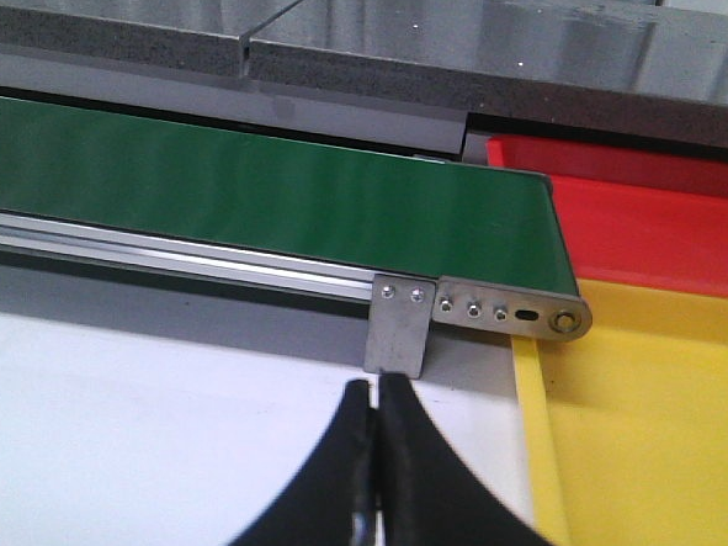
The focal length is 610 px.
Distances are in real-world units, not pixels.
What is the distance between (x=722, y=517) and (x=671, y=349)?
123 mm

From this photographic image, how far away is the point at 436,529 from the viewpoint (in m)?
0.07

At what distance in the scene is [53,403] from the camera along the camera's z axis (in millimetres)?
316

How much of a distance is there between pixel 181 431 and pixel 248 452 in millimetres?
36

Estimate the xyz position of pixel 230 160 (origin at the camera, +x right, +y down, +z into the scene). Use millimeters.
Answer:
(-90, -76, 409)

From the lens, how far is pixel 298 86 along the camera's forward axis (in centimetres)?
59.6

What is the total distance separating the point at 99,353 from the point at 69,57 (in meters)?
0.41

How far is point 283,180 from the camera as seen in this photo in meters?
0.39

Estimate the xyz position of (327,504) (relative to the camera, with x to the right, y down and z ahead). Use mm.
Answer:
(-4, 28, 74)

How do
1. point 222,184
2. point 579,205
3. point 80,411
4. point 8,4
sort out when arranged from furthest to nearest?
point 8,4 > point 579,205 > point 222,184 > point 80,411

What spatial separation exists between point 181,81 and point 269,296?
32.4 centimetres

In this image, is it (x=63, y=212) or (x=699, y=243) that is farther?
(x=699, y=243)

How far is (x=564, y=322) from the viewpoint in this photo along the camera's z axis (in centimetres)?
31.3

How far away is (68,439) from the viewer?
29.9 centimetres

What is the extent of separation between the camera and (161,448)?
0.30 meters

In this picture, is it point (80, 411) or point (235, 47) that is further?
point (235, 47)

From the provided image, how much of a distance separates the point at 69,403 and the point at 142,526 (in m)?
0.09

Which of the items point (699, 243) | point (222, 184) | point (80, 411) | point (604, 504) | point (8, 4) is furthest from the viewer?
point (8, 4)

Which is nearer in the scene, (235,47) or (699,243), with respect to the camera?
(699,243)

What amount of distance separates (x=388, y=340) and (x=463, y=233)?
0.08 metres

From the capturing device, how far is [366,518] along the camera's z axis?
0.07 m

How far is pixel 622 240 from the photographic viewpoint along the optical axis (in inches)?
19.97

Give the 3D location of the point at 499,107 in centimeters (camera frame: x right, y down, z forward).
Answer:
(12.9, -15.7, 57.3)
